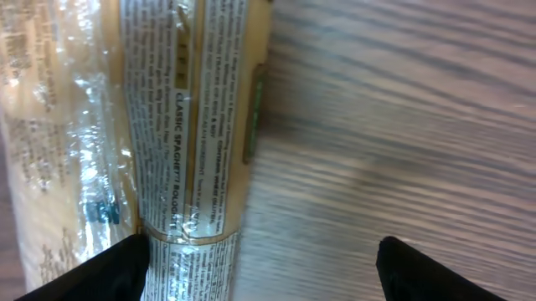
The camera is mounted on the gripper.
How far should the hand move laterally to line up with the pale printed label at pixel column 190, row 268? 0.026 m to the left
